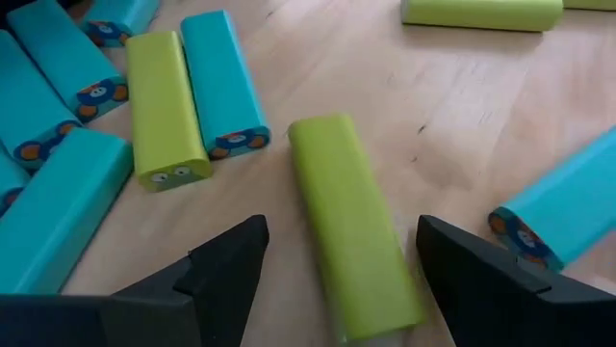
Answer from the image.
My hand camera: how far up or down to the teal block at (50, 222) from my aim?
Answer:
10mm up
Based on this wrist cam shot, is the lime-yellow block at (171, 162) left of where the TCP is now?
Answer:
Yes
Is the teal block at (50, 222) to your left, gripper-wise?
Answer:
Yes
